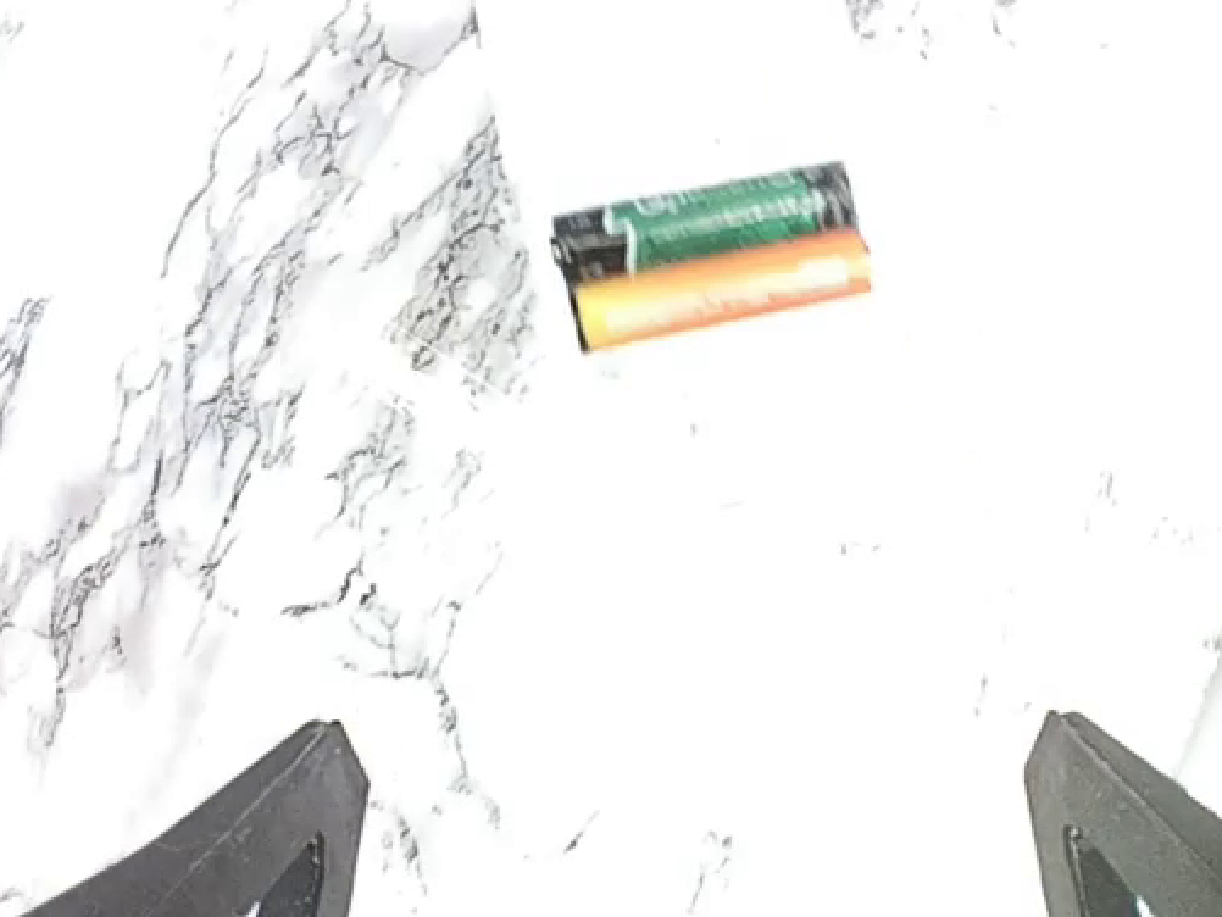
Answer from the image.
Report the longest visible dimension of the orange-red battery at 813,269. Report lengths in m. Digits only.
0.043
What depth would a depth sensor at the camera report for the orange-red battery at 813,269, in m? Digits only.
0.116
